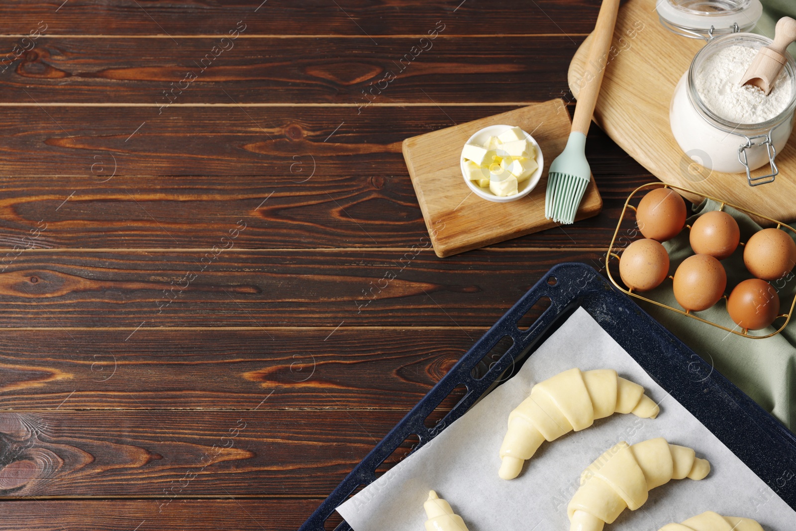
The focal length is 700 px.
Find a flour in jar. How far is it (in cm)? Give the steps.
Pixel: (736, 94)
Opposite edges: (700, 67), (783, 110)
Size in pixels = √((783 - 700)² + (110 - 67)²) = 93 px
Actual size ≈ 7.7 cm
Depth = focal length · actual size / size in pixels = 700 · 7.7 / 93 = 58.0 cm
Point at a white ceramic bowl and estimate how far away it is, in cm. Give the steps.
Pixel: (522, 185)
Opposite edges: (473, 135), (528, 193)
Size in pixels = √((528 - 473)² + (193 - 135)²) = 80 px
Actual size ≈ 7.3 cm
Depth = focal length · actual size / size in pixels = 700 · 7.3 / 80 = 63.9 cm
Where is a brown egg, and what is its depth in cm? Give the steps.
Pixel: (699, 282)
Opposite edges: (684, 307), (714, 258)
Size in pixels = √((714 - 684)² + (307 - 258)²) = 57 px
Actual size ≈ 4.8 cm
Depth = focal length · actual size / size in pixels = 700 · 4.8 / 57 = 58.9 cm
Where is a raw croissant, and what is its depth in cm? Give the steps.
Pixel: (568, 411)
Opposite edges: (500, 448), (639, 384)
Size in pixels = √((639 - 500)² + (448 - 384)²) = 153 px
Actual size ≈ 12.3 cm
Depth = focal length · actual size / size in pixels = 700 · 12.3 / 153 = 56.3 cm
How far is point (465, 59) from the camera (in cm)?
71.1
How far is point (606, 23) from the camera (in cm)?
65.2
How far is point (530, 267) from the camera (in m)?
0.655
